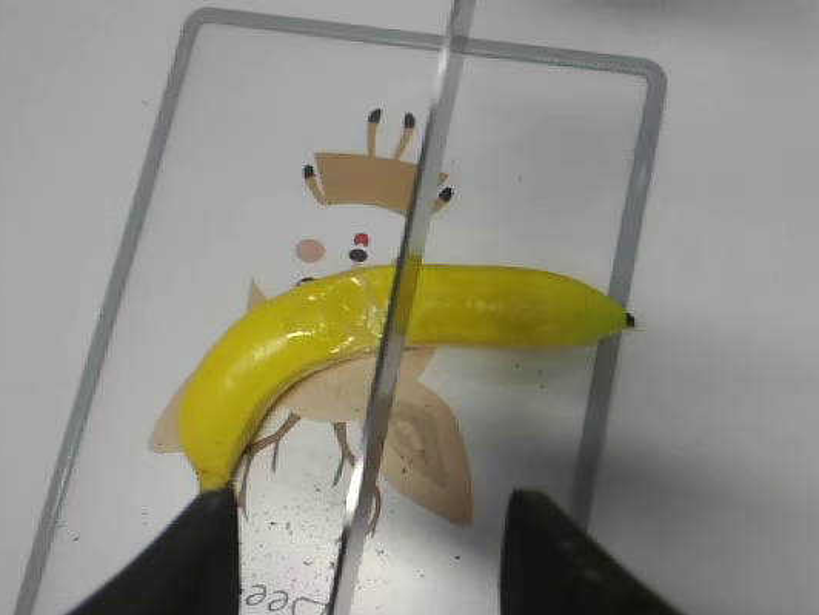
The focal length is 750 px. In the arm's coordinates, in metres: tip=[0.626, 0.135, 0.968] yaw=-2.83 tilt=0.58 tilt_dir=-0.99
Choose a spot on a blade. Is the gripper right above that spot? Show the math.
Blade: pixel (359, 501)
Going straight down, the gripper lands at: (442, 520)
Error right in the image ~ -0.033 m
Error up in the image ~ 0.008 m
Image right, in the arm's axes = (cos(yaw), sin(yaw)) = (cos(-2.83), sin(-2.83)) = (-0.952, -0.307)
Image up, in the arm's axes = (-sin(yaw), cos(yaw)) = (0.307, -0.952)
Move = error right * image right + error up * image up = -0.033 * (-0.952, -0.307) + 0.008 * (0.307, -0.952) = (0.034, 0.003) m
Goal = tip + move = (0.626, 0.135) + (0.034, 0.003) = (0.660, 0.138) m
Length of the move = sqrt(0.034**2 + 0.003**2) = 0.034 m
Lined up (within 0.02 m)? 0.034 >= 0.02, so no
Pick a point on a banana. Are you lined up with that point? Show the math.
Banana: pixel (325, 322)
Going straight down, the gripper lands at: (442, 520)
Error right in the image ~ -0.041 m
Error up in the image ~ 0.074 m
Image right, in the arm's axes = (cos(yaw), sin(yaw)) = (cos(-2.83), sin(-2.83)) = (-0.952, -0.307)
Image up, in the arm's axes = (-sin(yaw), cos(yaw)) = (0.307, -0.952)
Move = error right * image right + error up * image up = -0.041 * (-0.952, -0.307) + 0.074 * (0.307, -0.952) = (0.062, -0.058) m
Goal = tip + move = (0.626, 0.135) + (0.062, -0.058) = (0.688, 0.077) m
Length of the move = sqrt(0.062**2 + (-0.058)**2) = 0.085 m
Lined up (within 0.02 m)? 0.085 >= 0.02, so no
